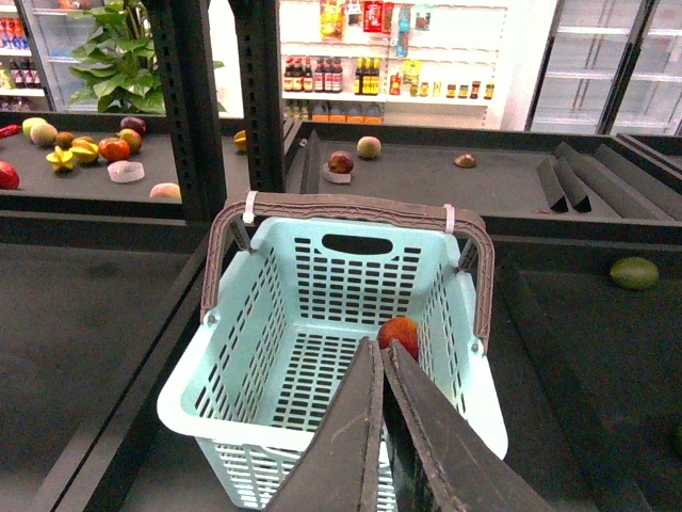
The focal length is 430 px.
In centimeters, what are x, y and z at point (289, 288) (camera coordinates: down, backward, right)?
(4.3, -68.7, -8.3)

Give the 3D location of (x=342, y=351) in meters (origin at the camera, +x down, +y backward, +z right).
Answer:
(0.140, -0.669, 0.003)

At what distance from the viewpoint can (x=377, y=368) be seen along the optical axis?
0.085m

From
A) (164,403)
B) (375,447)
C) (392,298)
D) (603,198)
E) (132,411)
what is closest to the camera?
(375,447)

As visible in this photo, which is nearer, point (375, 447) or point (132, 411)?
point (375, 447)

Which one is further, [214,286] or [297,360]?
[297,360]

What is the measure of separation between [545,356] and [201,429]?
0.534 m

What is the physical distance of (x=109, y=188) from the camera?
122.7 cm

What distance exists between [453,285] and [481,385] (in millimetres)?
166

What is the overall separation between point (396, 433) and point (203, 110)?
0.852 m

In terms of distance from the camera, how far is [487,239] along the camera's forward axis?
0.412 meters

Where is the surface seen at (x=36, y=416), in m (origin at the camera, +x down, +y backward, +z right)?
(0.205, -0.558, -0.403)

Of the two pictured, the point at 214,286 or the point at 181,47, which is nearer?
the point at 214,286

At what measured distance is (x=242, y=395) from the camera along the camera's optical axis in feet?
1.666

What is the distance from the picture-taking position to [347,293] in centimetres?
68.7

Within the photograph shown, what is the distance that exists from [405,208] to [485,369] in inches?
6.76

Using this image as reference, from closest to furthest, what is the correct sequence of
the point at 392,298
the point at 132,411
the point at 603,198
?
the point at 132,411
the point at 392,298
the point at 603,198

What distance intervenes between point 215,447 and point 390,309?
38.5 centimetres

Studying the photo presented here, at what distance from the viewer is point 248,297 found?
0.535m

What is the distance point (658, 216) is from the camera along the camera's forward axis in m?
1.080

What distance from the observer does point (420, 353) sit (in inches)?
25.01

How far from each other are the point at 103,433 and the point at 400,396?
0.509 metres

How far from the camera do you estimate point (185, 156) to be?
0.832m
